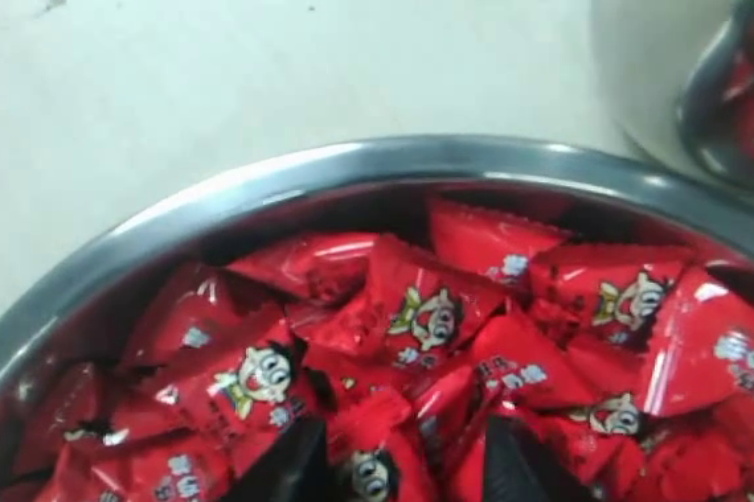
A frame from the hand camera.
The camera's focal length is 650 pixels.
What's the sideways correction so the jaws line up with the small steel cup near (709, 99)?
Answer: Right 0.047 meters
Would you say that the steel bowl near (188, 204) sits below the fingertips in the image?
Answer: No
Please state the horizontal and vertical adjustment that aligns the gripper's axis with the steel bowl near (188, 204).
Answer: Left 0.039 meters, up 0.045 meters
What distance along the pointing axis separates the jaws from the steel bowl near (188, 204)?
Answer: Approximately 0.013 meters
